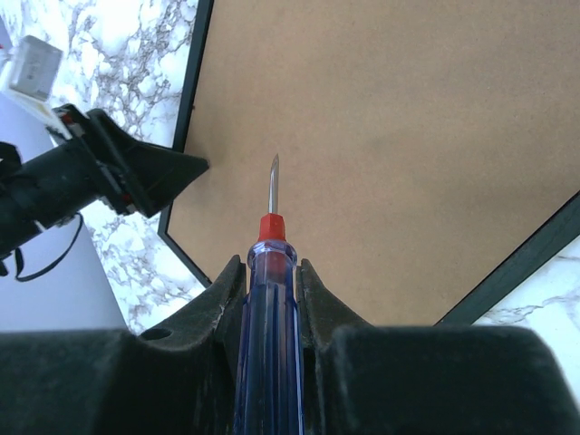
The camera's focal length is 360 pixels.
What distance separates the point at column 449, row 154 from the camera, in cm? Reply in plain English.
The distance between the lens and the point at column 449, row 154 is 22.6 cm.
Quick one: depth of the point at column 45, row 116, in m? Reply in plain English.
The distance from the camera to the point at column 45, row 116 is 0.291 m.
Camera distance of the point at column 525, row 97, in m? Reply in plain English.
From the viewpoint of this photo, the point at column 525, row 97 is 0.194 m away.
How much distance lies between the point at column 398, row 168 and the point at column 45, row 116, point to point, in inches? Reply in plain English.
Measured point to point, the point at column 398, row 168 and the point at column 45, row 116 are 11.3 in apart.
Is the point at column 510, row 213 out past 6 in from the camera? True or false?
true
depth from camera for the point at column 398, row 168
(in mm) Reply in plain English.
From the lens, the point at column 398, row 168 is about 250 mm away.
